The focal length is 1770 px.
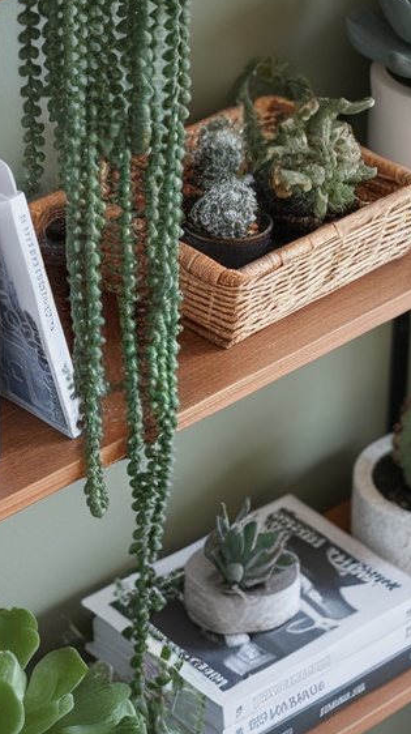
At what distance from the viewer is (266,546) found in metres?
1.67

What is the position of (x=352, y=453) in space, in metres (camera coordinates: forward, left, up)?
(1.98, -0.16, -0.09)

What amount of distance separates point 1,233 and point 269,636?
0.59 metres

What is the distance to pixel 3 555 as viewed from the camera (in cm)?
166

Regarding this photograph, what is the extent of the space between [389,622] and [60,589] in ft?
1.05

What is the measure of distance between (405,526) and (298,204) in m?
0.45

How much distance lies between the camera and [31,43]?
3.90ft

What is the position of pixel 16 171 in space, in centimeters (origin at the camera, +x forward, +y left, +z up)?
(150, 16, 17)

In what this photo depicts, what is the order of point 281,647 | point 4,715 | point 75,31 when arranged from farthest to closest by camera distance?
point 281,647 > point 4,715 > point 75,31

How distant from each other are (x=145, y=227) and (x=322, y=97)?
1.35 ft

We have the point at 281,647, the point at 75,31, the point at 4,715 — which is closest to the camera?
the point at 75,31

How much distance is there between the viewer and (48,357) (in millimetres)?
1318

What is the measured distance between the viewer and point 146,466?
1.41m

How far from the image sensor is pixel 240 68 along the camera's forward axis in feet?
5.32

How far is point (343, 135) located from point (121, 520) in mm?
472

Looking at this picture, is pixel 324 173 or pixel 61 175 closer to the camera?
pixel 61 175

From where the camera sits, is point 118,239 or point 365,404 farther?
point 365,404

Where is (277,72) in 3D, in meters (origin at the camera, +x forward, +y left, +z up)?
(1.57, -0.06, 0.26)

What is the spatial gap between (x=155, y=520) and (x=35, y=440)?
0.14 metres

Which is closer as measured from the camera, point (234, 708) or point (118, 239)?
point (118, 239)

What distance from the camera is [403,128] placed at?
1.60 m

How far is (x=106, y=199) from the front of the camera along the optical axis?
1294mm

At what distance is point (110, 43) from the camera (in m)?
1.20
